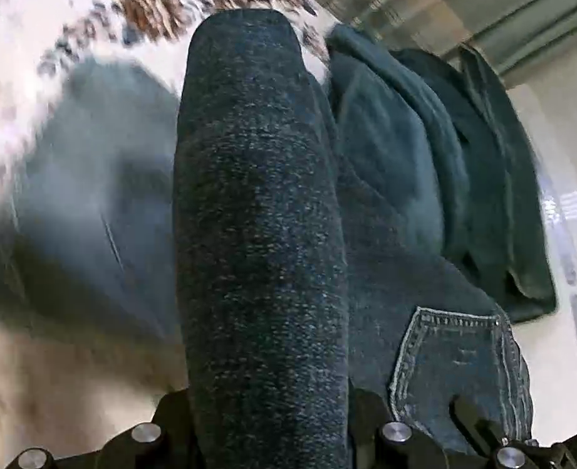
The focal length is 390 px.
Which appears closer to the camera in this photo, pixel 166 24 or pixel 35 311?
pixel 35 311

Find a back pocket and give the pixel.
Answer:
(460, 366)

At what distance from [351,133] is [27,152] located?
475mm

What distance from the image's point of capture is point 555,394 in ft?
2.663

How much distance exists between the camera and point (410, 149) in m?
0.607

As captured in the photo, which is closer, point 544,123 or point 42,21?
point 42,21

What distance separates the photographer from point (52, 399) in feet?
0.884

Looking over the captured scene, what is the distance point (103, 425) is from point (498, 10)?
152.8cm

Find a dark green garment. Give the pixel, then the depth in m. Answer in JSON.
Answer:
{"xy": [441, 145], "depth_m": 0.658}

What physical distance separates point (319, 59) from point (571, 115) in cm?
94.9

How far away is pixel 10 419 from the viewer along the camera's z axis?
0.235m

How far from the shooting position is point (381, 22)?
1.195m

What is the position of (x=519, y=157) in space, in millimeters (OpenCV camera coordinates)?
(515, -179, 728)

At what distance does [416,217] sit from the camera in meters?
0.568

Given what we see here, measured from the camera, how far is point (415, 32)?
1.197m

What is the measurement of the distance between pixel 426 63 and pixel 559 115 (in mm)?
591

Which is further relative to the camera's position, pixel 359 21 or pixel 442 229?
pixel 359 21

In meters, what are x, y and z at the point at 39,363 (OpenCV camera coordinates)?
(-0.222, 0.113, 0.275)

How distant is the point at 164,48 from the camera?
0.515 meters

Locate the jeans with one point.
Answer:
(258, 234)
